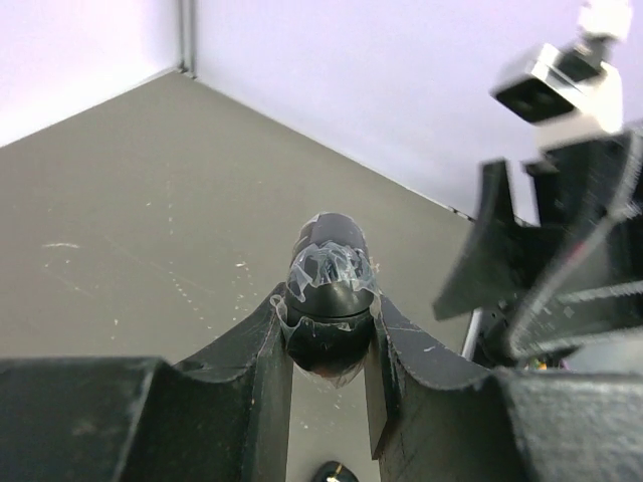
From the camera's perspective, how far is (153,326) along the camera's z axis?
0.444 m

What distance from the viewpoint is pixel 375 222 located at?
0.646 meters

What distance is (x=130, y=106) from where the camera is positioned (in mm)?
697

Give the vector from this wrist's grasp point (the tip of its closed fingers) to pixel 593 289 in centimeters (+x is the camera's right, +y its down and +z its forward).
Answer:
(13.3, 0.5, 4.6)

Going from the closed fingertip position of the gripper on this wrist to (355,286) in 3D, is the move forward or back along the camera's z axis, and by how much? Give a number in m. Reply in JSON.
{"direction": "back", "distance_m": 0.051}

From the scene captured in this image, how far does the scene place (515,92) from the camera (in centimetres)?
24.8

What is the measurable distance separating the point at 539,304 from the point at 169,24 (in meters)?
0.849

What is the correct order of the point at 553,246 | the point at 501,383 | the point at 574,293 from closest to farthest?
1. the point at 501,383
2. the point at 574,293
3. the point at 553,246

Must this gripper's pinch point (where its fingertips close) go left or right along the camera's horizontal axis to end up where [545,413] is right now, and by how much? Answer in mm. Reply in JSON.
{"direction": "right", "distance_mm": 17}

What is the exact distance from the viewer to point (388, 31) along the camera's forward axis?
2.088 feet

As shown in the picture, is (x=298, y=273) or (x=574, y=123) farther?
(x=574, y=123)

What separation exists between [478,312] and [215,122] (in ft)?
1.836

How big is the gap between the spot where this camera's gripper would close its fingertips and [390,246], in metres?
0.477

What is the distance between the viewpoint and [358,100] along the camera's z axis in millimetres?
732

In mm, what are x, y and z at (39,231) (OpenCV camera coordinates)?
(-362, -13, 489)

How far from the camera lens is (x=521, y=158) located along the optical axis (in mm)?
664

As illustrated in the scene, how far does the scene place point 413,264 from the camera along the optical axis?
1.977ft

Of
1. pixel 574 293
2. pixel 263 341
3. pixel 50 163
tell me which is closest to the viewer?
pixel 263 341

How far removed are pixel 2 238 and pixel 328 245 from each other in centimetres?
53.7

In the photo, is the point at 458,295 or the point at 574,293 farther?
the point at 458,295

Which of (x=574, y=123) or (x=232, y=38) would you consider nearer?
(x=574, y=123)

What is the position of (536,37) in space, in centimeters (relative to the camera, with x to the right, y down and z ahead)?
(29.8, -29.1, 55.3)

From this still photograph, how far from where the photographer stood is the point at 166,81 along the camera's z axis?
30.55 inches

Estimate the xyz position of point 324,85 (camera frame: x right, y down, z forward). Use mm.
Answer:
(-5, -297, 746)

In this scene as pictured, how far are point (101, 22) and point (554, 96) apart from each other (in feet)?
2.326

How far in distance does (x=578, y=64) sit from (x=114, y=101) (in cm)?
72.2

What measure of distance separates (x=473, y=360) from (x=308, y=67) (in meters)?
0.581
